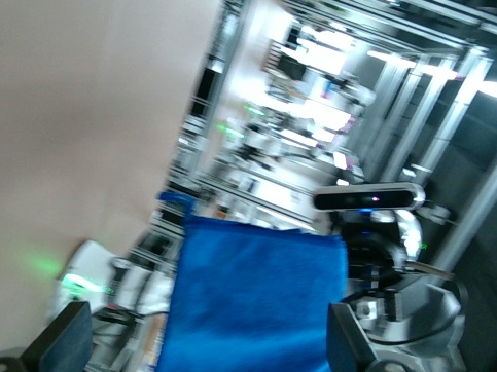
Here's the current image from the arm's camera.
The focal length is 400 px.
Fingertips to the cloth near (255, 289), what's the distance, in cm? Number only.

11

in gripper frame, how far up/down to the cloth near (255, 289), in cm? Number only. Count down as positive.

2

